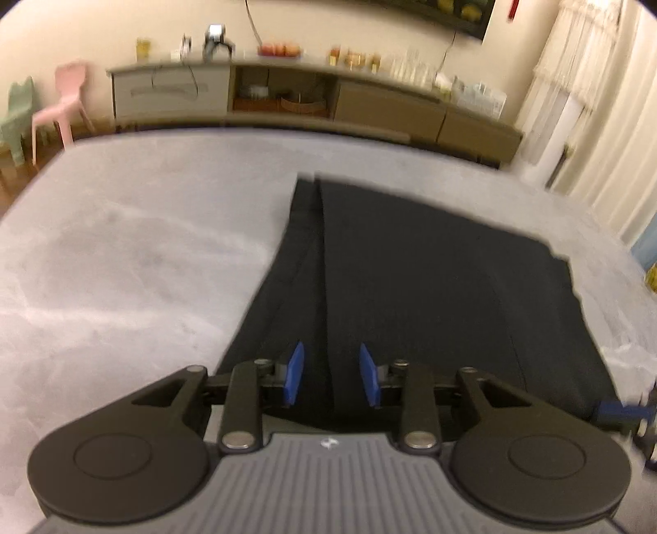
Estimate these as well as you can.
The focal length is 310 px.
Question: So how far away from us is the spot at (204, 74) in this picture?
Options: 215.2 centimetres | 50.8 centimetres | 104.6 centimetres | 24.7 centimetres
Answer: 104.6 centimetres

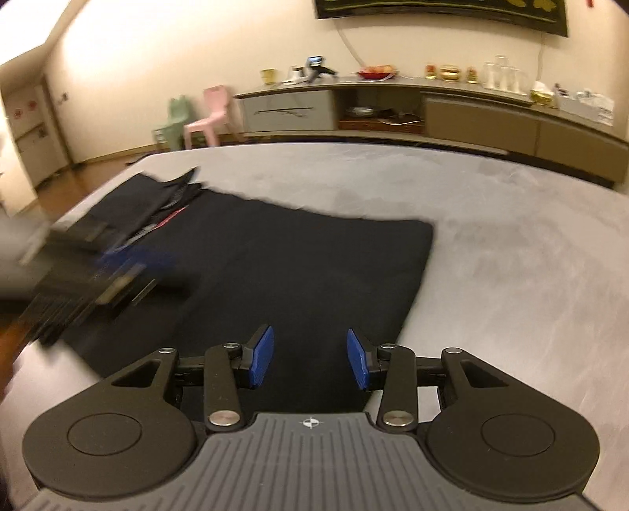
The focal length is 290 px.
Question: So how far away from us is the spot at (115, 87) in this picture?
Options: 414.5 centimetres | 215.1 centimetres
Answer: 215.1 centimetres

